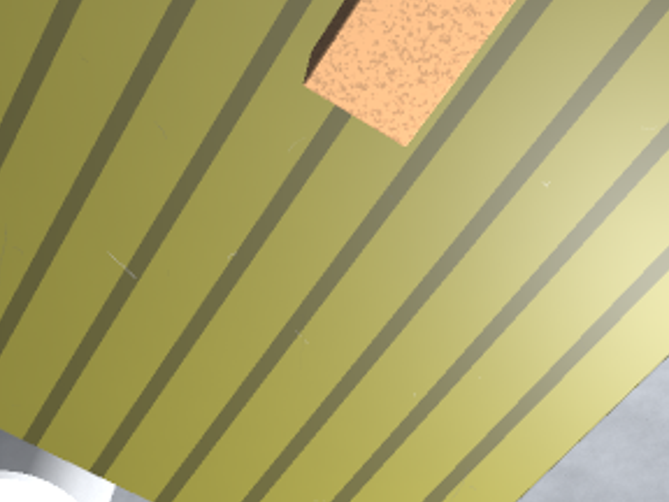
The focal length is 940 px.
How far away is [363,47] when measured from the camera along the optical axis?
36.2 cm

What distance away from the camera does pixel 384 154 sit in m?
0.430

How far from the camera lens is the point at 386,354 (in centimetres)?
49.0

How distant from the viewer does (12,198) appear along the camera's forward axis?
455 millimetres

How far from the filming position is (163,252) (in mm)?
466

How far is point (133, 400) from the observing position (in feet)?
1.697

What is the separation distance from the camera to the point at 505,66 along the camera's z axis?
405mm
